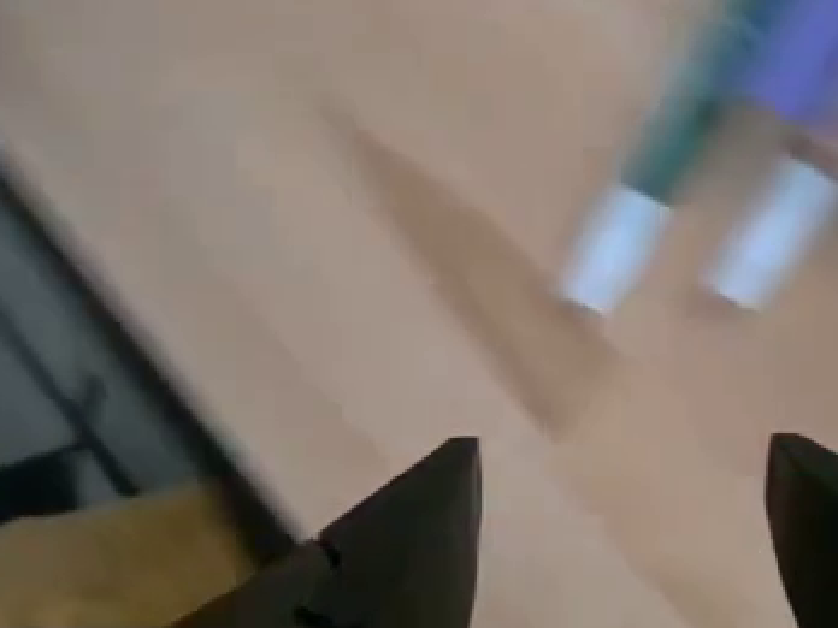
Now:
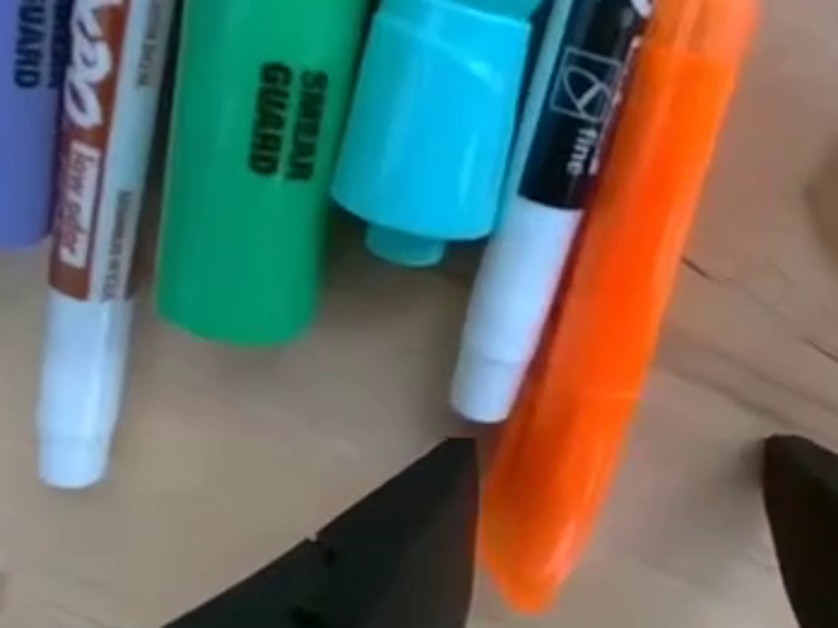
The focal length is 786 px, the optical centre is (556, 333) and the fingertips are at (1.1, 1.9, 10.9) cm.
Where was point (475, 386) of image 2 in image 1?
out of view
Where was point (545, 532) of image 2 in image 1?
out of view
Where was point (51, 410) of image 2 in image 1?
[753, 241]
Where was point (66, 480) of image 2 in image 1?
[733, 294]
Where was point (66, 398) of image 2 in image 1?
[769, 236]
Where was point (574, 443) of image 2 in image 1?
out of view
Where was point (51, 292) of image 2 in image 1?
[793, 160]
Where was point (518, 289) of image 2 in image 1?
out of view
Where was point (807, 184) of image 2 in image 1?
out of view
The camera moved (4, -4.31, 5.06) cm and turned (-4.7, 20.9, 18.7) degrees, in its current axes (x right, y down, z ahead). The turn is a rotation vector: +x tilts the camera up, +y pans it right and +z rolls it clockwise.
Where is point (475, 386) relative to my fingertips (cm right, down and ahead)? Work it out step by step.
In image 1: out of view, so can't triangulate
Estimated depth: about 9.7 cm
Right of the camera = (x - centre x) * depth / focal length = (475 - 556) * 9.7 / 786 = -1.0 cm
Down from the camera = (y - centre y) * depth / focal length = (386 - 333) * 9.7 / 786 = 0.7 cm
From the fingertips = (right, down, depth) - fingertips = (-1.0, 0.7, 9.7) - (1.1, 1.9, 10.9) = (-2.1, -1.2, -1.2) cm
If I closed now, would that point be between the fingertips? maybe
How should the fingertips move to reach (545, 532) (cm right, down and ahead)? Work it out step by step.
In image 1: out of view, so can't triangulate
Estimated depth: about 10.5 cm
Right of the camera = (x - centre x) * depth / focal length = (545 - 556) * 10.5 / 786 = -0.1 cm
Down from the camera = (y - centre y) * depth / focal length = (532 - 333) * 10.5 / 786 = 2.7 cm
From the fingertips = (right, down, depth) - fingertips = (-0.1, 2.7, 10.5) - (1.1, 1.9, 10.9) = (-1.2, 0.8, -0.4) cm
If I closed now, would that point be between the fingertips? yes
